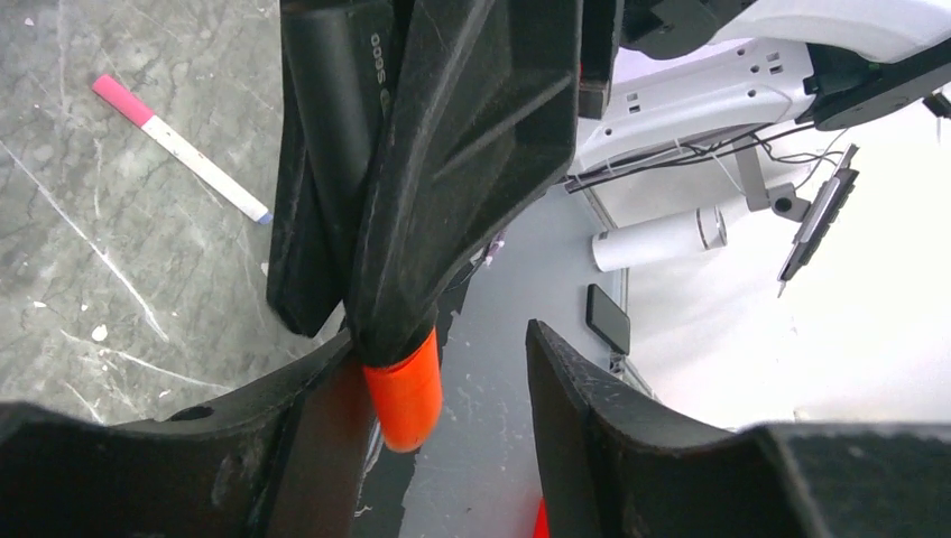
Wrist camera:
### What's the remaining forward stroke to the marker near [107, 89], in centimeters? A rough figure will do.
17 centimeters

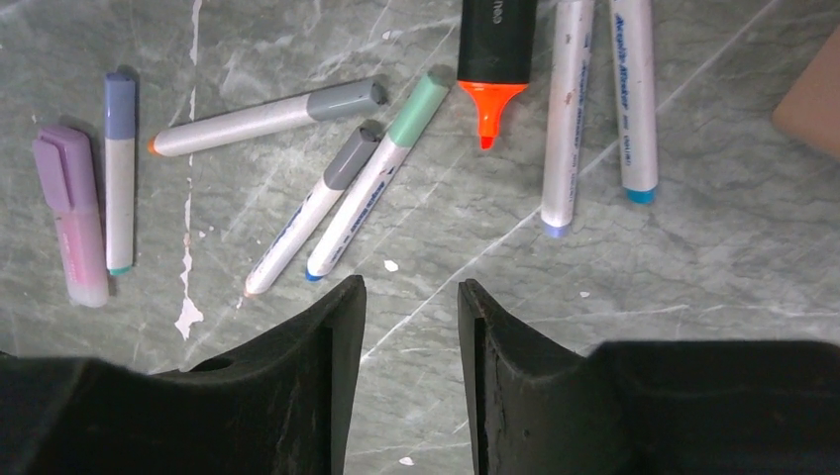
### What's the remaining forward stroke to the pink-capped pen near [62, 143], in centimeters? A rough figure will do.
9 centimeters

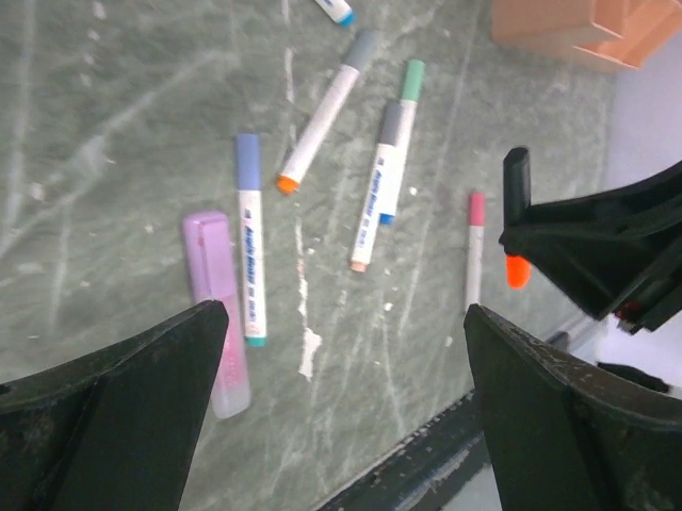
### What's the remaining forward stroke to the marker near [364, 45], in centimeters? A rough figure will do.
22 centimeters

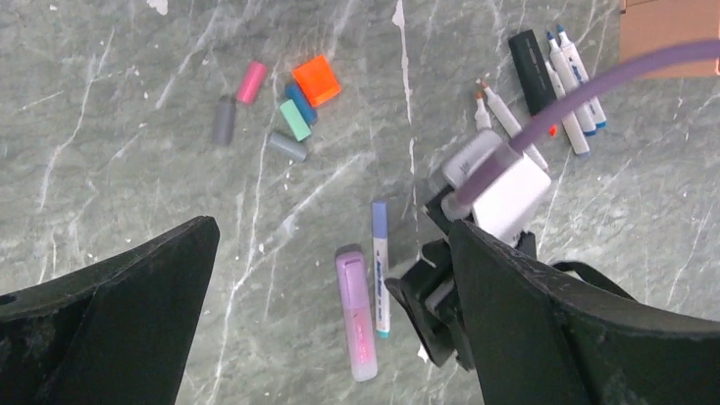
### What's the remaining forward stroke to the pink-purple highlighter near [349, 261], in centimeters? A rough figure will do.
8 centimeters

